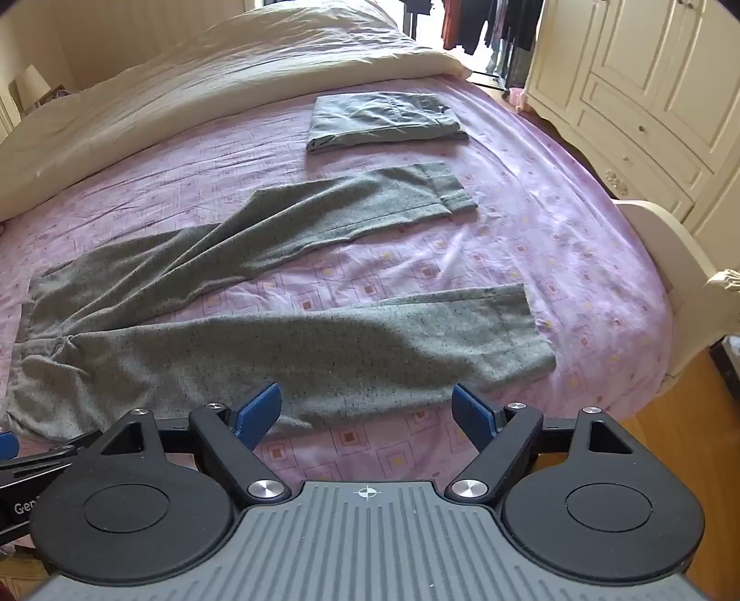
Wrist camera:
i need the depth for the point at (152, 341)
386 mm
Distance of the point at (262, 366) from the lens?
384 mm
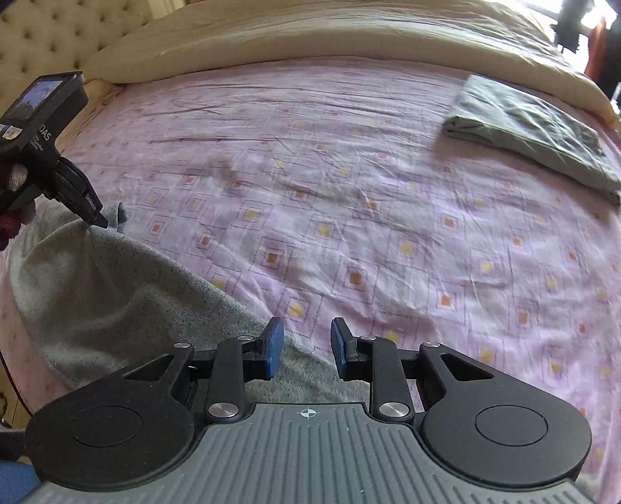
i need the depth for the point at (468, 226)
262 mm
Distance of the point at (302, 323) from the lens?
232 mm
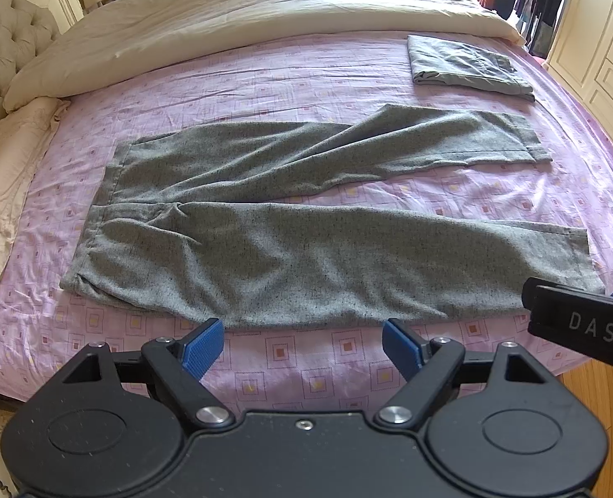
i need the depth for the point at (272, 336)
366 mm
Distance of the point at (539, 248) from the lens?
360 mm
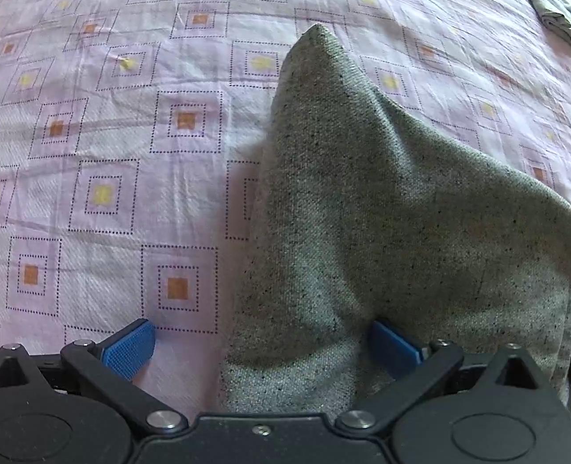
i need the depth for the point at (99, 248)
141 mm
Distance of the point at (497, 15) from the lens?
246 mm
